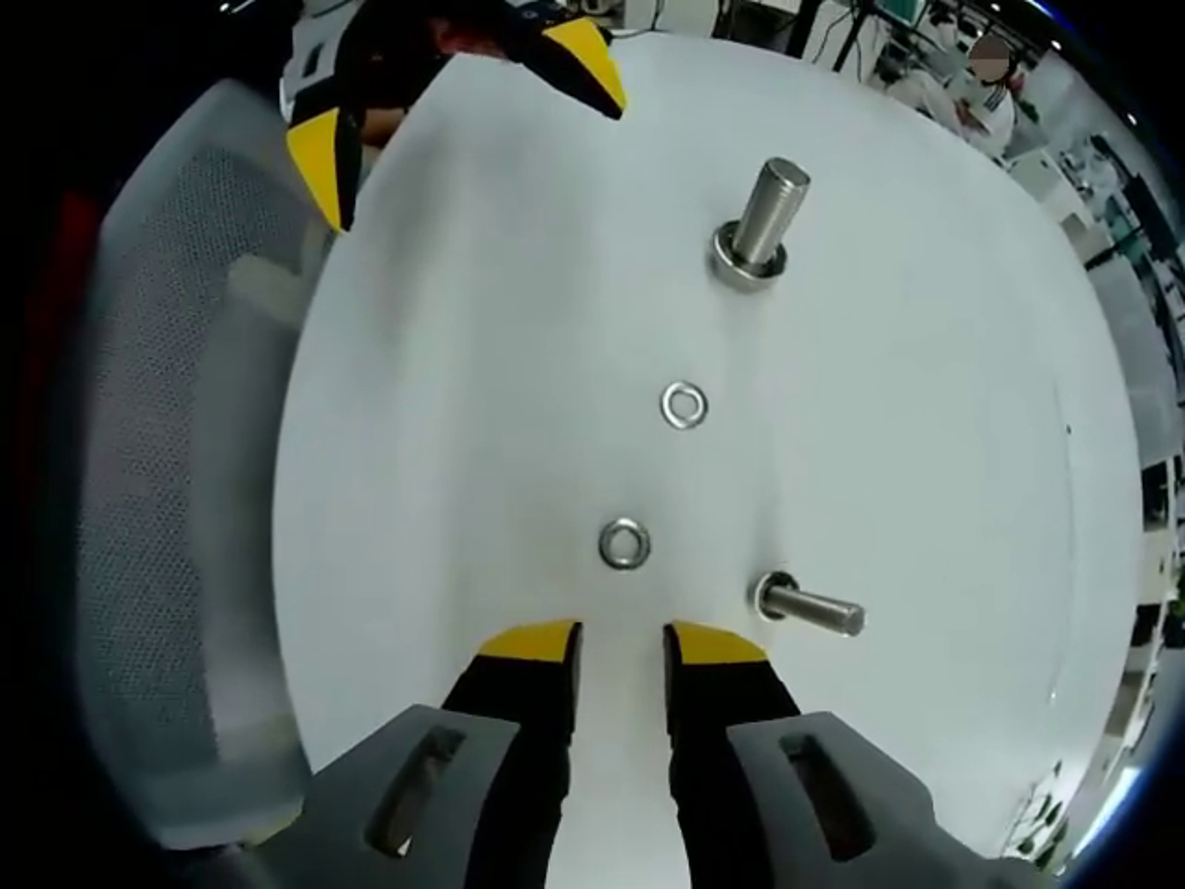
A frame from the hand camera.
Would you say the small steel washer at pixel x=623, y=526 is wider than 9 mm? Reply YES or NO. YES
